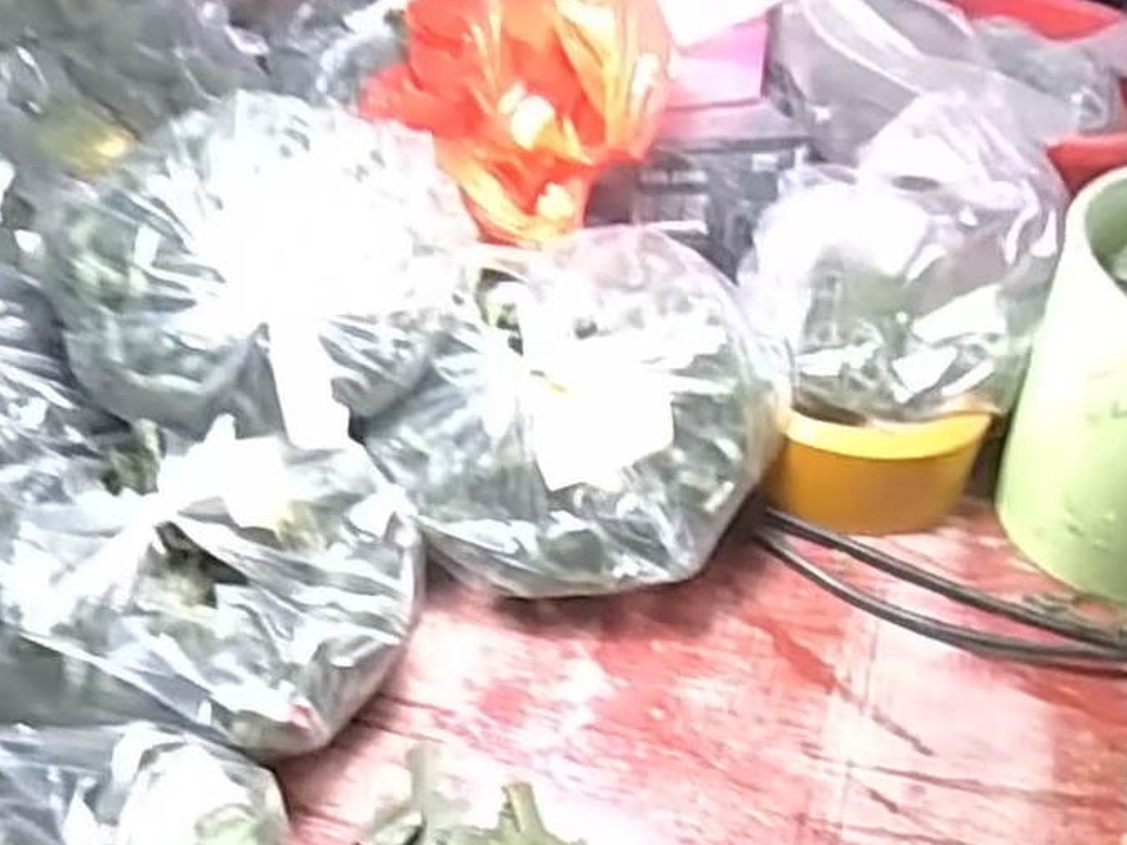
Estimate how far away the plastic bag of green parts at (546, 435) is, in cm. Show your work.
Opposite edges: (365, 429), (780, 429)
Actual size: about 15.0 cm
Size in pixels = 780 - 365 = 415 px
Focal length: about 1170 px
Depth = focal length * actual size / size in pixels = 1170 * 15.0 / 415 = 42.3 cm
